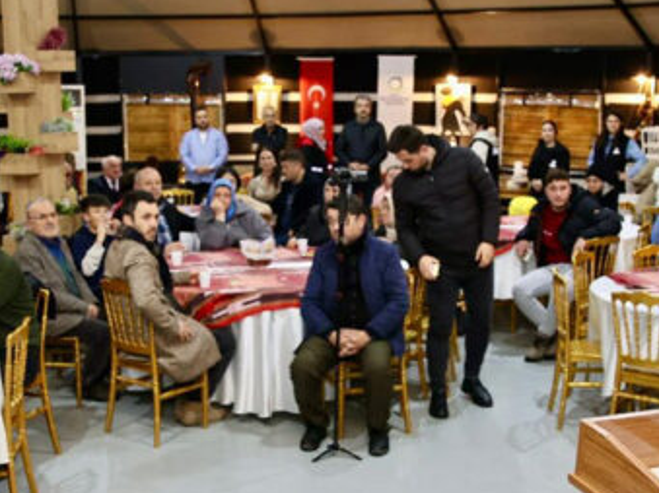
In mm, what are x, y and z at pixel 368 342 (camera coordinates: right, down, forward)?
(199, 494, 5081)

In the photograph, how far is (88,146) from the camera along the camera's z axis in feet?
44.9

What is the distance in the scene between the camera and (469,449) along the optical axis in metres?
5.03

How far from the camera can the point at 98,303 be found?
19.5 feet

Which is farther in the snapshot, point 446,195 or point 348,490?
point 446,195

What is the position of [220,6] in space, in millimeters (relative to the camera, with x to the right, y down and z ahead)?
(-1342, -2957, 12498)

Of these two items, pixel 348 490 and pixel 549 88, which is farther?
pixel 549 88

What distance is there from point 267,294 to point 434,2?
754 centimetres

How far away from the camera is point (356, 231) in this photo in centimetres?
494

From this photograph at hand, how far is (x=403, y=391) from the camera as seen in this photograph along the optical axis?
17.4 feet

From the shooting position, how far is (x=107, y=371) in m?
5.85

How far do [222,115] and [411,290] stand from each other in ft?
26.9

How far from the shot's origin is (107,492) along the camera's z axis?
14.9ft

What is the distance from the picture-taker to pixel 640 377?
5.08m

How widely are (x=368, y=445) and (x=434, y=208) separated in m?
1.33

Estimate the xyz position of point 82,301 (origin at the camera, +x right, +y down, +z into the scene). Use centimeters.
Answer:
(-141, 32, 573)

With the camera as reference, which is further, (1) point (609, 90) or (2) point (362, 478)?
(1) point (609, 90)

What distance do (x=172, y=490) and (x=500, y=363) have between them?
2755 millimetres

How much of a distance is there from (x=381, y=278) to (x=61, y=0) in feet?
28.3

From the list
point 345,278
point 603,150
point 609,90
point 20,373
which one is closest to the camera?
point 20,373

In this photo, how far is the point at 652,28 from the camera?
37.5 ft

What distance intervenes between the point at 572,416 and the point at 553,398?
0.17 m

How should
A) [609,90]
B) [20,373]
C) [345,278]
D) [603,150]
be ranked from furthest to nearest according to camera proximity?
[609,90] > [603,150] > [345,278] > [20,373]
